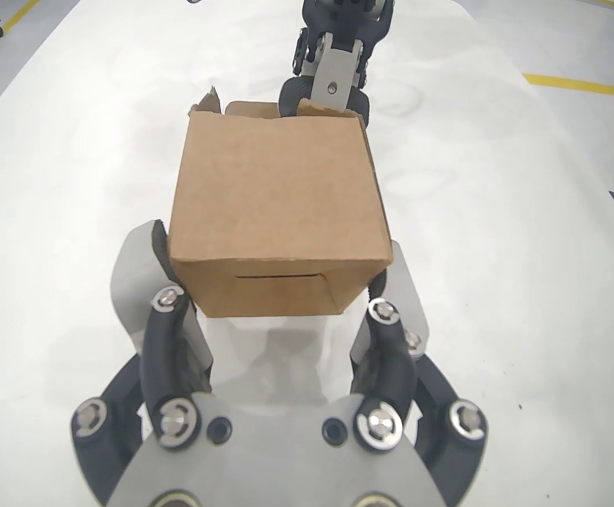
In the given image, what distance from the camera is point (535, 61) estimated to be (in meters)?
1.52

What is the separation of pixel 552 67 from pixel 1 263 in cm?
238.7

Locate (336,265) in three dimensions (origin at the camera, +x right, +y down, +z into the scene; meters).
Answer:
(0.010, 0.004, 0.094)

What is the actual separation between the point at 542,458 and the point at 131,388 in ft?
0.68

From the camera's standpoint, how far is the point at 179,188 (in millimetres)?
95

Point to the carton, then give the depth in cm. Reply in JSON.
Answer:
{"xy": [279, 198], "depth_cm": 9.8}

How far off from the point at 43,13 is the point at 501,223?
275.6 centimetres

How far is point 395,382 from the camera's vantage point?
2.83 inches

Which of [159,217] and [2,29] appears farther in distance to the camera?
[2,29]

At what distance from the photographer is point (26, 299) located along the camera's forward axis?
14.4 cm

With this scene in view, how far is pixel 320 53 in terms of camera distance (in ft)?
0.47

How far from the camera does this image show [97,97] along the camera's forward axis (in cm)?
22.7

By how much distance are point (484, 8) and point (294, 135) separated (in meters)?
2.68

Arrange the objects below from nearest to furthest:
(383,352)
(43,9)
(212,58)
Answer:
(383,352) → (212,58) → (43,9)

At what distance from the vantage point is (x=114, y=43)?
270mm

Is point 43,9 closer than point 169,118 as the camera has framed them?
No

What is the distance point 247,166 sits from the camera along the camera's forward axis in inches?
4.12

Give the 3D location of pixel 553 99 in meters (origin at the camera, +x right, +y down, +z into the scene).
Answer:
(1.267, -0.785, 1.368)
